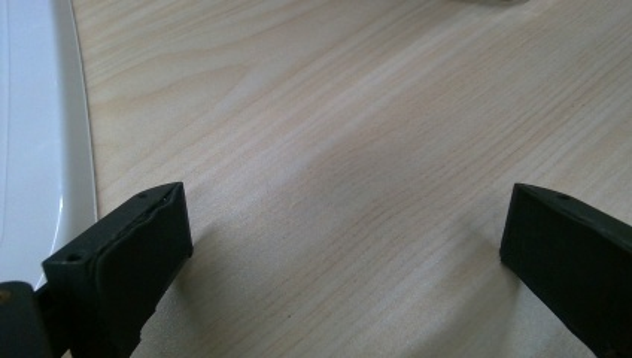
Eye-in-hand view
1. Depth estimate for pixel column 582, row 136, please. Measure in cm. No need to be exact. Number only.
12
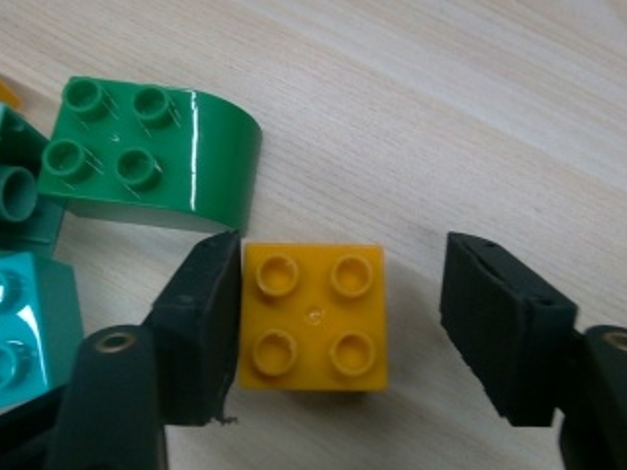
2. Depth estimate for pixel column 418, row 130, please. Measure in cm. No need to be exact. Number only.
13
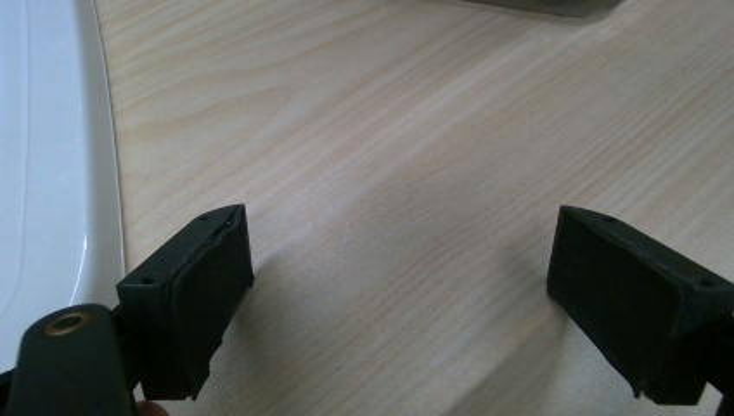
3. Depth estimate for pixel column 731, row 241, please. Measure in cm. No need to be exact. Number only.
11
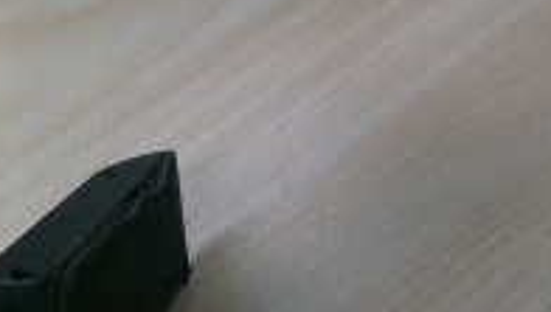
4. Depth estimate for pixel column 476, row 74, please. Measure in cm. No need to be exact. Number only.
12
